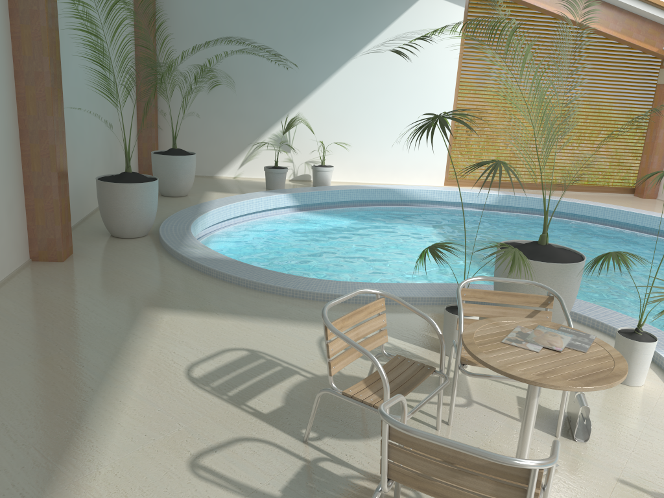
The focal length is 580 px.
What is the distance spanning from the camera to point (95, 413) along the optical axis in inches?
123

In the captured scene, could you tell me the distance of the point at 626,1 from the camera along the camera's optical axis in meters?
10.00

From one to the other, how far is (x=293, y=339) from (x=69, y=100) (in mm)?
4206

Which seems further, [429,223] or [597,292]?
[429,223]

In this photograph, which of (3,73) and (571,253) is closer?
(571,253)

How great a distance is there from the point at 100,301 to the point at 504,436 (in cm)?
323

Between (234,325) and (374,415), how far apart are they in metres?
1.50

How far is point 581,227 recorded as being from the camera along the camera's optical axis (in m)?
9.71

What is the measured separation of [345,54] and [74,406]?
28.1 ft

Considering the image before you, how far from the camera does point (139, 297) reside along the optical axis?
4.75 meters

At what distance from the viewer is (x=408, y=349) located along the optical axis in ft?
13.5

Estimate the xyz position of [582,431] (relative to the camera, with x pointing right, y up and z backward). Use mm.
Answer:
(1405, -1023, -3223)

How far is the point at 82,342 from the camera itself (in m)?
3.92

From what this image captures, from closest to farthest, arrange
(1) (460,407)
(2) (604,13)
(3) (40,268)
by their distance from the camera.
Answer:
(1) (460,407)
(3) (40,268)
(2) (604,13)

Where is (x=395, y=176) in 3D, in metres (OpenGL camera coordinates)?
(1.23, 1.40, -11.06)

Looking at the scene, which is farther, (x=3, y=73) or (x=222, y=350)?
(x=3, y=73)

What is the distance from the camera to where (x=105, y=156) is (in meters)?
7.99

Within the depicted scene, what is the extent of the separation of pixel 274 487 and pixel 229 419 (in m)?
0.61

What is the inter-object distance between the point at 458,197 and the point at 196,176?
4.83m

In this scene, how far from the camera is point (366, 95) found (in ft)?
34.7

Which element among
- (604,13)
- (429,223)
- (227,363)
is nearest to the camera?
(227,363)

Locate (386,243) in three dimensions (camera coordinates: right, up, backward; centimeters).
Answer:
(75, 8, -790)

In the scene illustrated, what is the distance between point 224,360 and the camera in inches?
149
